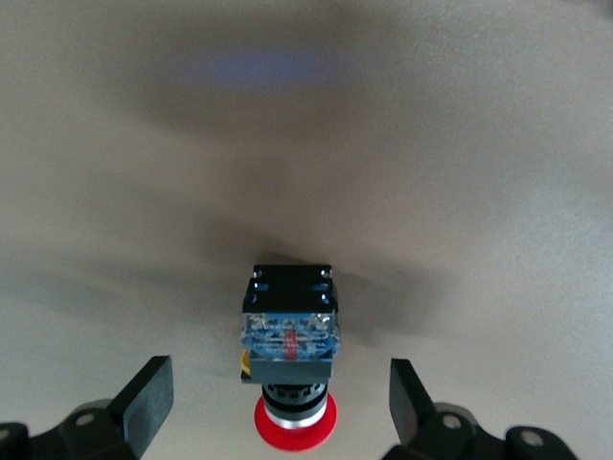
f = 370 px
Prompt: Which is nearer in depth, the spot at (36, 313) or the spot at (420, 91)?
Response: The spot at (420, 91).

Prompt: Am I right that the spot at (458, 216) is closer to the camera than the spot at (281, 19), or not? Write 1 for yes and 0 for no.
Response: 0

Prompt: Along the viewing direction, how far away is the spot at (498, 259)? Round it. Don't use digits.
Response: Fifteen centimetres.

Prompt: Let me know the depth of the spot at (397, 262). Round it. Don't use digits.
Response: Fifteen centimetres.

